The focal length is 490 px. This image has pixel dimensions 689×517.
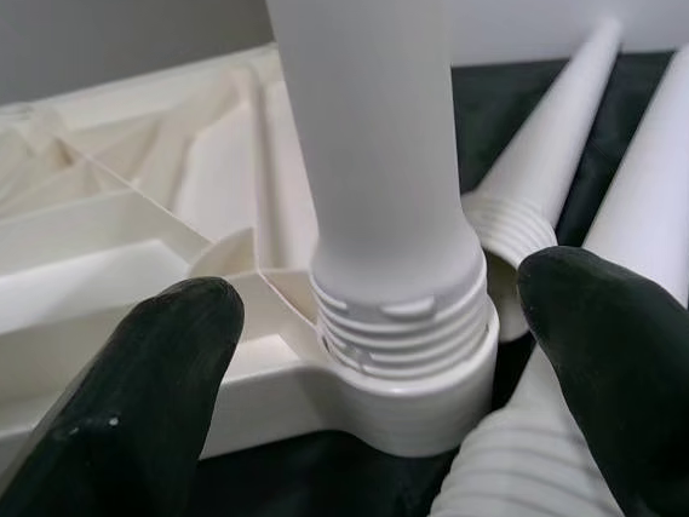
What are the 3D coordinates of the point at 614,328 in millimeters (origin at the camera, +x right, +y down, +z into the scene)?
(40, 10, 73)

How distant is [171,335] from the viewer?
2.87 inches

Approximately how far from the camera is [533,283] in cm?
9.7

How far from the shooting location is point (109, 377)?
63 mm

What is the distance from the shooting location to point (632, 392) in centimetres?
6.9

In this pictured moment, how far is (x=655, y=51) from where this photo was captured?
15.48 inches

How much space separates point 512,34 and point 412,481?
16.17 inches

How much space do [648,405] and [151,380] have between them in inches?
2.61

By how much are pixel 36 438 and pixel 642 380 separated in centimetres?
7.8

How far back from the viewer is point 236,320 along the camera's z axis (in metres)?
0.097

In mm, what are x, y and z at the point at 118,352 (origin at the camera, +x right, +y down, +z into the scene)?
(-31, 13, 67)

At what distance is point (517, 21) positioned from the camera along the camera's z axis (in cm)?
42.0

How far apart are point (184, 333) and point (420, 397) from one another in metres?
0.068

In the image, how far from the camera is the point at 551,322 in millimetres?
89

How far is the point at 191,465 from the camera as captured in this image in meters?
0.076

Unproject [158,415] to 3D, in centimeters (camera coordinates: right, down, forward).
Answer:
(-2.5, 2.1, 6.5)

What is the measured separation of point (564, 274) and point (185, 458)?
7.0 cm
